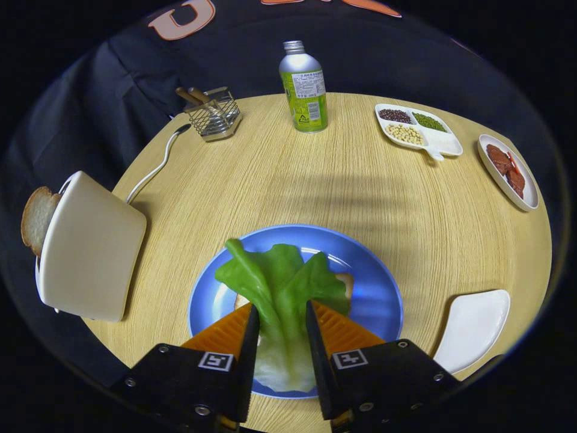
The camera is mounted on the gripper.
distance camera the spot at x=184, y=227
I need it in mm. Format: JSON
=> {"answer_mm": 262}
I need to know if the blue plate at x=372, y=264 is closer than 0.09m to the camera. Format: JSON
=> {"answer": false}
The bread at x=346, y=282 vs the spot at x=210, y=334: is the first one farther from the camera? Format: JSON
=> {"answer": true}
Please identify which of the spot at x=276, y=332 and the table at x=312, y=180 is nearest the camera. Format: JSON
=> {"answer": "spot at x=276, y=332"}
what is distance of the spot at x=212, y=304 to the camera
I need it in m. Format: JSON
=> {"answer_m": 0.181}
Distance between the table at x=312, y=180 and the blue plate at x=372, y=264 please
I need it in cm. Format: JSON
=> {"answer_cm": 15.2}
